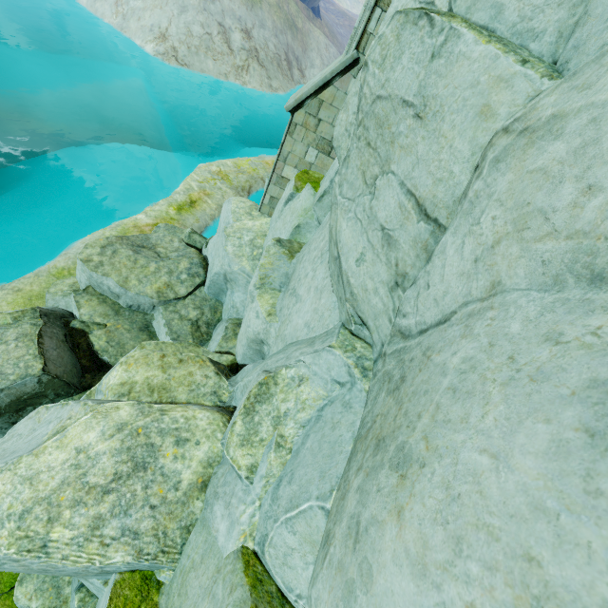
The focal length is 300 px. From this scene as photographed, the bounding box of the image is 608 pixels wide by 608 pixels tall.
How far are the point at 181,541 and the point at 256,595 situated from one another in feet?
4.21

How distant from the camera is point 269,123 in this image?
30547 mm

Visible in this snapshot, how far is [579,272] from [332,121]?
8799 mm

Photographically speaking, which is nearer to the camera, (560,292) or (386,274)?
(560,292)

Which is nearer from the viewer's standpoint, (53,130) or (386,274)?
(386,274)

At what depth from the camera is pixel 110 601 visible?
9.71 ft

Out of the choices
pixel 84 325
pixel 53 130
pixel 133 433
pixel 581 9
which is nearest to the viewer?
pixel 581 9

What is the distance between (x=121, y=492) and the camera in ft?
10.8

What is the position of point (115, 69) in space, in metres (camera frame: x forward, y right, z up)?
(24.81, -15.39, 19.11)

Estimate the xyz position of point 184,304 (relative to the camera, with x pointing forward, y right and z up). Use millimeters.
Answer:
(8945, -3508, -14)

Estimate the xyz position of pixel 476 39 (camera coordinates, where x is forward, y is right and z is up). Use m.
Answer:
(1.73, 0.98, 1.51)

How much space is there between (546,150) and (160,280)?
916 cm

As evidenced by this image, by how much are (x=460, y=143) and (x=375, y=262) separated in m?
1.17

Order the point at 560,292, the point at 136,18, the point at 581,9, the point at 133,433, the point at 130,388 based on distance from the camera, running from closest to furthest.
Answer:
the point at 560,292 < the point at 581,9 < the point at 133,433 < the point at 130,388 < the point at 136,18

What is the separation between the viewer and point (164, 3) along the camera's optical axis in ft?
83.2

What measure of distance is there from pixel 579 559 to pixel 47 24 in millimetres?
40717

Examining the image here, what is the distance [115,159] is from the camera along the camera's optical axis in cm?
1838

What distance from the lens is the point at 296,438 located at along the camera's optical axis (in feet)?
9.96

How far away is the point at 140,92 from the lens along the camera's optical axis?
24891 mm

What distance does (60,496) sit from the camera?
3092 mm

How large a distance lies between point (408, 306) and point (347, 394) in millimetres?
1299

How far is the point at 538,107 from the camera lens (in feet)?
4.11

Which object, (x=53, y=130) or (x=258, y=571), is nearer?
(x=258, y=571)
